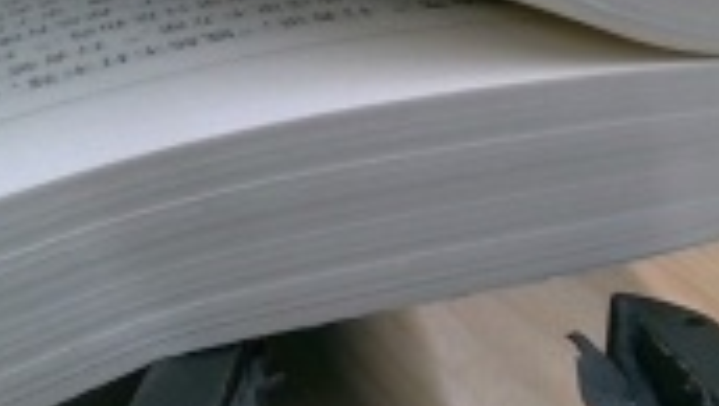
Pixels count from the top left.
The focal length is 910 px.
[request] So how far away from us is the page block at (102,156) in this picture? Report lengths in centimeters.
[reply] Around 9.7 centimeters
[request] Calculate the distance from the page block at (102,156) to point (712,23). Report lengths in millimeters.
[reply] Around 74 millimeters
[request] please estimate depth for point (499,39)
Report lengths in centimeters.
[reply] Around 11.2 centimeters
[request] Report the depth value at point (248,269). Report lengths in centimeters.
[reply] Around 10.0 centimeters
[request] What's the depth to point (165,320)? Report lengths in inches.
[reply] Around 3.7 inches
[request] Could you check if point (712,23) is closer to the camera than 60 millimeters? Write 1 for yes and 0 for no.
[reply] 0
